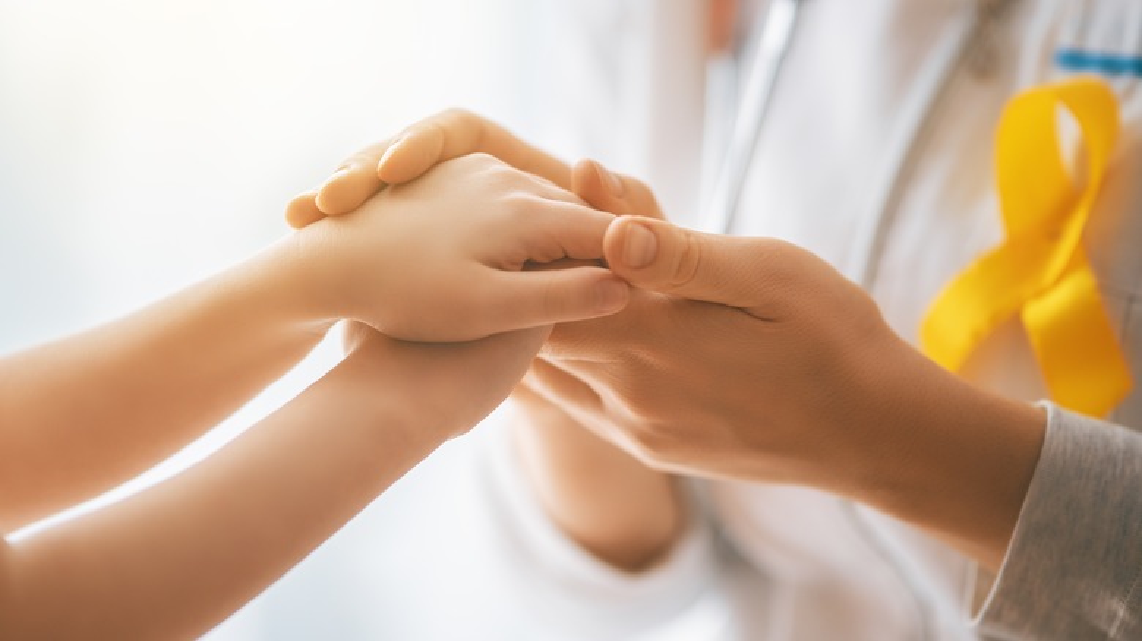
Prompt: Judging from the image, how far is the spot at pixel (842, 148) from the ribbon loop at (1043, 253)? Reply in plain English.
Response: About 7.9cm.

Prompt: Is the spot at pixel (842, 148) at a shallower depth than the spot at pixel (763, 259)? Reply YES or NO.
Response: NO

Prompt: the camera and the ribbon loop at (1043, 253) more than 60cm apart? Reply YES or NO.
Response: NO

